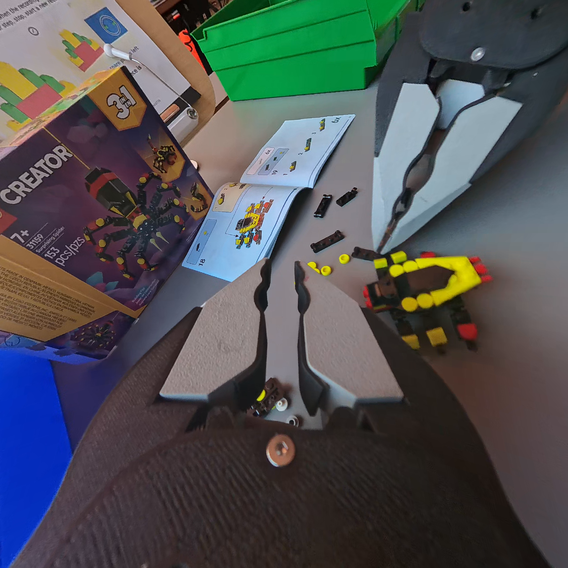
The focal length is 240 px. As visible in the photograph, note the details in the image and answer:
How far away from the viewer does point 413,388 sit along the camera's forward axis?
0.216ft

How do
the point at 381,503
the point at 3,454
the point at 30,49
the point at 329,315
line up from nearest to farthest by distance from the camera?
the point at 381,503 → the point at 329,315 → the point at 3,454 → the point at 30,49

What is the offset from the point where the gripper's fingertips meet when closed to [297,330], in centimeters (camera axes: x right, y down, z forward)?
(1.0, 5.0, 2.7)

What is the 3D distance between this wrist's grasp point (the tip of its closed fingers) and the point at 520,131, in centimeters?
14.4

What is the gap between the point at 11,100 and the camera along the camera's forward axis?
20.6 centimetres

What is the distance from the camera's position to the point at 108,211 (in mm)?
192

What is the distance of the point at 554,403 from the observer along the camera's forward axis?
0.382ft

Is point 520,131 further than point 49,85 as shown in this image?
No

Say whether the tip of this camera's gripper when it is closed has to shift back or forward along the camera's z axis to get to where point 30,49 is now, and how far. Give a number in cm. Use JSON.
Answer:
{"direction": "forward", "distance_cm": 6.1}

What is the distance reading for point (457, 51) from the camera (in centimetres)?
12.6

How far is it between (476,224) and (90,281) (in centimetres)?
30.4

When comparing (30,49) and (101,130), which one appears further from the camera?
(30,49)

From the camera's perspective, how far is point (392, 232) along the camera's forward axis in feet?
0.54

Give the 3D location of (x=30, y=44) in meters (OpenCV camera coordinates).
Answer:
(-0.226, -0.214, 0.213)

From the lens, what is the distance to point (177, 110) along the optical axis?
282 millimetres

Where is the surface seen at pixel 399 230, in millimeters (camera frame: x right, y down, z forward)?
(79, -36, 162)

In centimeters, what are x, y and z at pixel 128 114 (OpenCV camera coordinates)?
(-12.1, -13.2, 18.5)

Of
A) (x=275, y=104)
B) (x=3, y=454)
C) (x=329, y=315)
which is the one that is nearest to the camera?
(x=329, y=315)

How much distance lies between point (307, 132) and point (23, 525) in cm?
41.0

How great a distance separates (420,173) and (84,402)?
0.36 meters

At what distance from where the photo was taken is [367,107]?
0.30 metres

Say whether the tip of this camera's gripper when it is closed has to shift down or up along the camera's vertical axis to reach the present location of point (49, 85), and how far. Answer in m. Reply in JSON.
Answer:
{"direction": "up", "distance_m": 0.168}

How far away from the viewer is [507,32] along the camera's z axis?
117 millimetres

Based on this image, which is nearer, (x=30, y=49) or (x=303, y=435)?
(x=303, y=435)

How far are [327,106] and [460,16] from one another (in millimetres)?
235

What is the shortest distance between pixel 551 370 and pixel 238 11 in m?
0.63

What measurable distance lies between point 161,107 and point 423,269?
326mm
